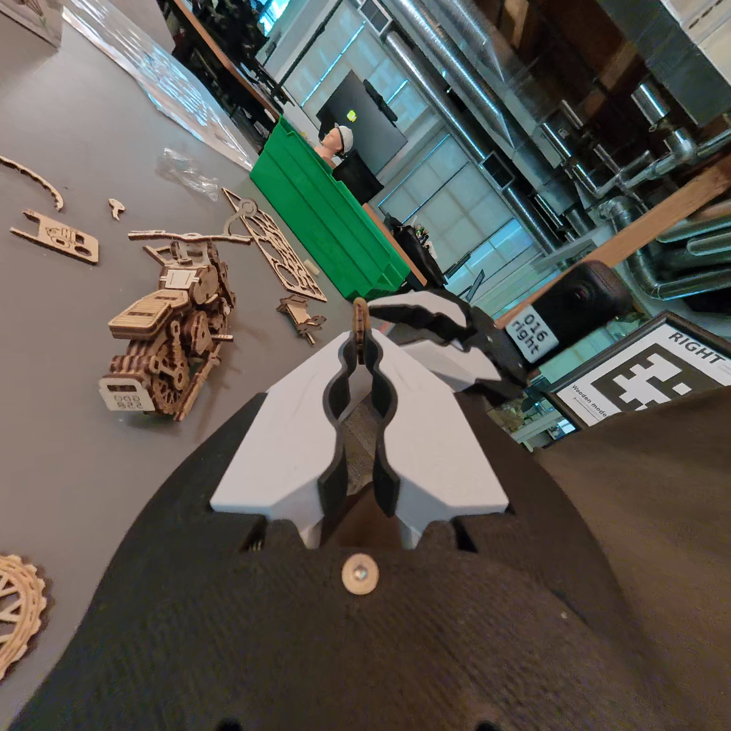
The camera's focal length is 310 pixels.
The estimated depth of the surface at [24, 97] from the camera is 208 mm.
Measured from the camera, the surface at [278, 193] sits behind the surface at [694, 610] by 380 mm.
Looking through the camera, the surface at [455, 69] is about 4410 mm away.
The camera is separated from the surface at [532, 369] by 259 mm.
The surface at [543, 182] is at a depth of 4486 mm.
